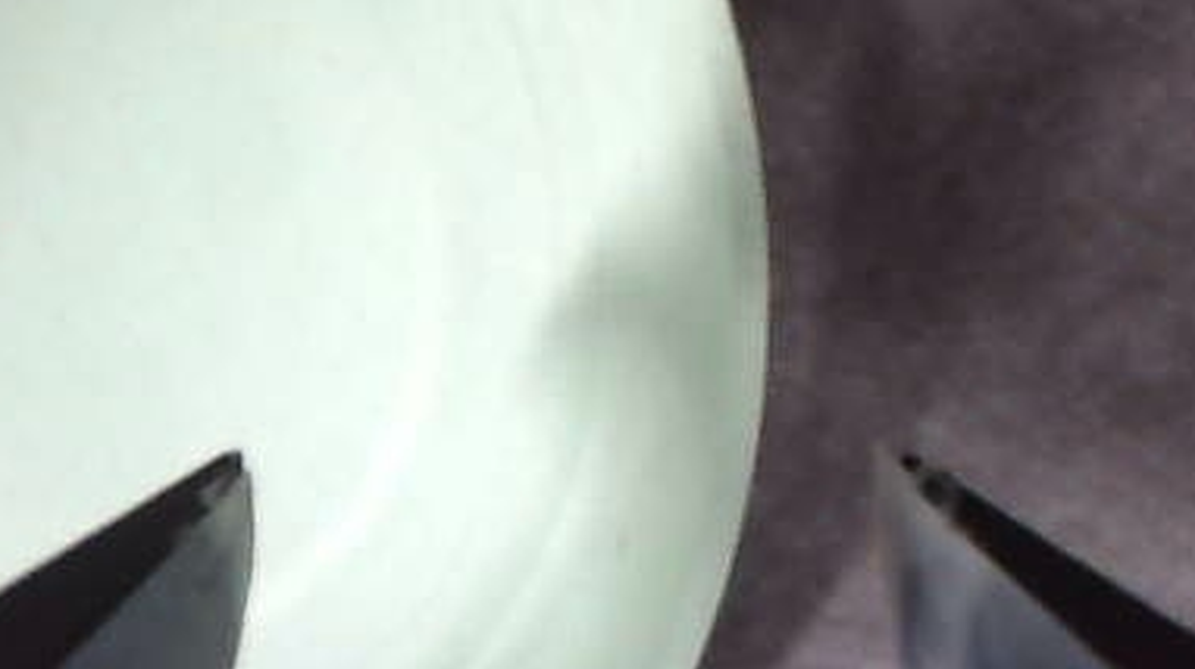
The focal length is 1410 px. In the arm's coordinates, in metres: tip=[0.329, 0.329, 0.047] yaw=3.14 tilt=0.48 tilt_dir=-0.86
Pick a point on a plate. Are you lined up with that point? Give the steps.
Plate: pixel (151, 32)
Spot straight below the gripper: (633, 462)
Error right in the image ≈ -0.064 m
Error up in the image ≈ 0.048 m
Image right, in the arm's axes = (cos(yaw), sin(yaw)) = (cos(3.14), sin(3.14)) = (-1.000, 0.002)
Image up, in the arm's axes = (-sin(yaw), cos(yaw)) = (-0.002, -1.000)
Move = error right × image right + error up × image up = -0.064 × (-1.000, 0.002) + 0.048 × (-0.002, -1.000) = (0.064, -0.048) m
Target = tip + move = (0.329, 0.329) + (0.064, -0.048) = (0.393, 0.281) m
Length of the move = √(0.064² + (-0.048)²) = 0.080 m
Lined up (within 0.02 m)? 0.080 ≥ 0.02, so no
